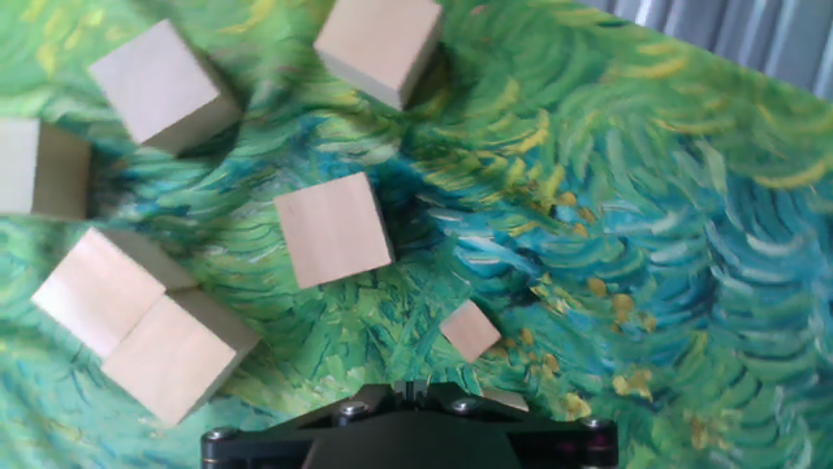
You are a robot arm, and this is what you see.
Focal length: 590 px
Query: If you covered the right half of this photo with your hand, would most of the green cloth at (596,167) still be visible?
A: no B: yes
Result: A
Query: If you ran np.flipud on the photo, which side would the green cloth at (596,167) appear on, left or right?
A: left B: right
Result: B
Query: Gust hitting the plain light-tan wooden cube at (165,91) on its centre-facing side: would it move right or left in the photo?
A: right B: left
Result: B
